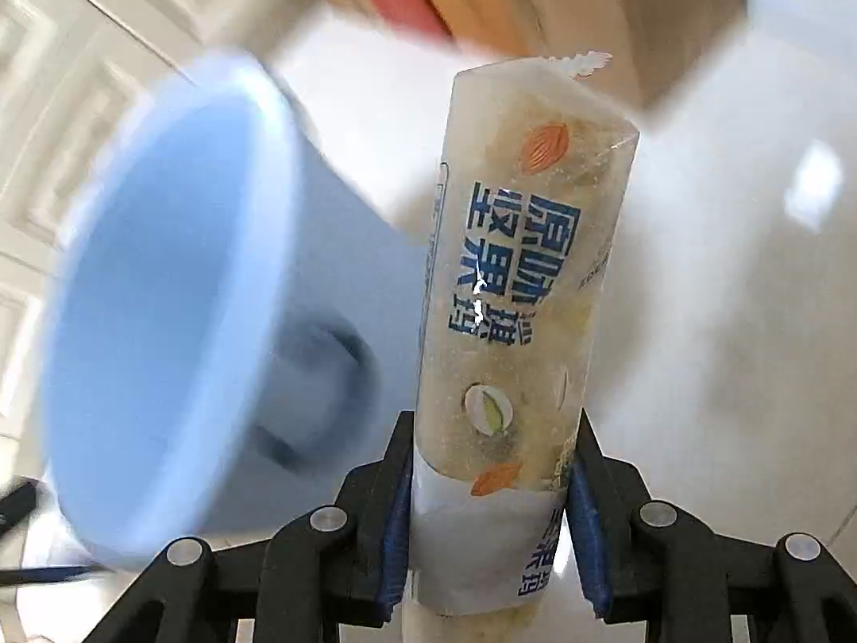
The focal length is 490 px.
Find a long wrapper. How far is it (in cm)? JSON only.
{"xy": [535, 161], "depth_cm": 7.4}
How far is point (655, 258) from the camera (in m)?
0.344
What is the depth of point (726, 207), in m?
0.333
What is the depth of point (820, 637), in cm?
4.0
